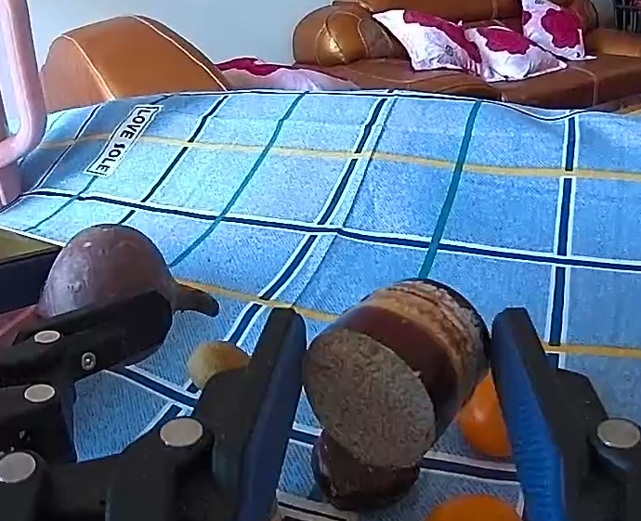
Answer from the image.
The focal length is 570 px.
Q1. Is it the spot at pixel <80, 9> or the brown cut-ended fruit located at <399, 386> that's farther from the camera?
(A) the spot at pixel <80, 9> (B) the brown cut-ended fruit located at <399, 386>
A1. (A) the spot at pixel <80, 9>

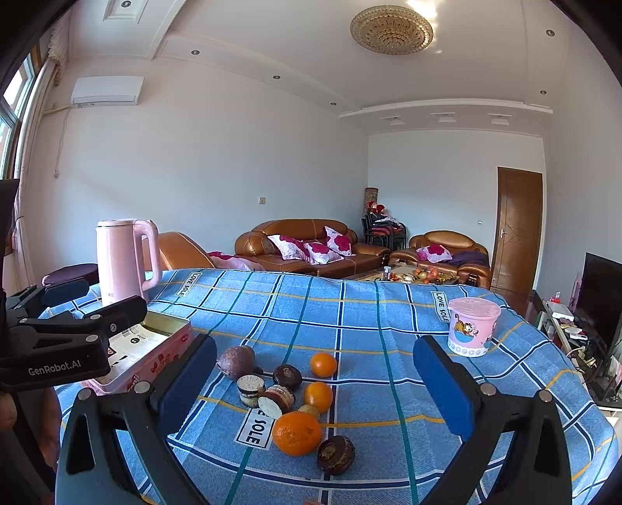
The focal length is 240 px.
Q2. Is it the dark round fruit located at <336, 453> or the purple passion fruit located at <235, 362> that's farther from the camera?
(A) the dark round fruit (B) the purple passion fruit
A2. (B) the purple passion fruit

